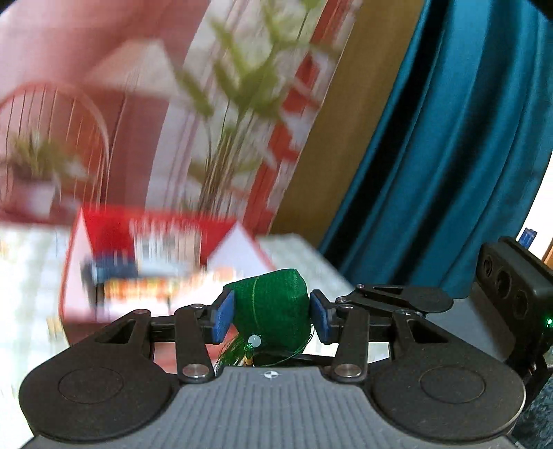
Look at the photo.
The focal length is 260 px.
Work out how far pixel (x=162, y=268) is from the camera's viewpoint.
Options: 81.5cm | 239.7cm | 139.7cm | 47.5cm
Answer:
47.5cm
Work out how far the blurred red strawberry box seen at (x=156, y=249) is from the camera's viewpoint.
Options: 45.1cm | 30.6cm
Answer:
45.1cm
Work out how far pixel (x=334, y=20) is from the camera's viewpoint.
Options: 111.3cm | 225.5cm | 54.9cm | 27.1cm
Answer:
54.9cm
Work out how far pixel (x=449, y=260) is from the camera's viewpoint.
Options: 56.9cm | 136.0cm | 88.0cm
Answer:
56.9cm
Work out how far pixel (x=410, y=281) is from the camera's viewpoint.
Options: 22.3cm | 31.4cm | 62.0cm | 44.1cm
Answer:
62.0cm
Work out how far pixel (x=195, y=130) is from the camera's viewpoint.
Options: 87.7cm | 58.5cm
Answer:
58.5cm
